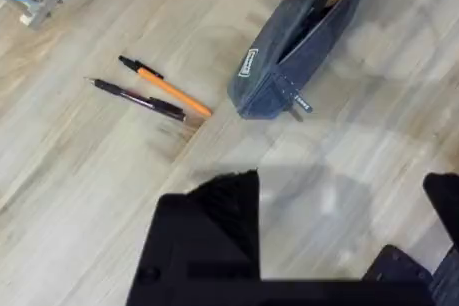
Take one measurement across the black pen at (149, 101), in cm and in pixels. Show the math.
Physical span ≈ 14.2 cm
Edge pixels: (88, 78), (185, 116)
Span in pixels = √((185 − 88)² + (116 − 78)²) = 104 px
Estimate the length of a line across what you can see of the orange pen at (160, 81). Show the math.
Physical span ≈ 14.4 cm
Edge pixels: (120, 56), (211, 113)
Span in pixels = √((211 − 120)² + (113 − 56)²) = 107 px
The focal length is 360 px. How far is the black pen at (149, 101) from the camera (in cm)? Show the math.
Distance from the camera = focal length × physical span / span in pixels = 360 × 14.2 / 104 = 49.2 cm
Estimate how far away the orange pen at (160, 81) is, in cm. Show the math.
Distance from the camera = focal length × physical span / span in pixels = 360 × 14.4 / 107 = 48.4 cm
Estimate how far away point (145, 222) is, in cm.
47.0
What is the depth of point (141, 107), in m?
0.486
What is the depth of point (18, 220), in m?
0.467
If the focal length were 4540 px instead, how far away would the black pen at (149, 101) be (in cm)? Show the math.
Distance from the camera = focal length × physical span / span in pixels = 4540 × 14.2 / 104 = 619.9 cm
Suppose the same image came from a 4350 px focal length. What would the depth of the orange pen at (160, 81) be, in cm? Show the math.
Distance from the camera = focal length × physical span / span in pixels = 4350 × 14.4 / 107 = 585.4 cm
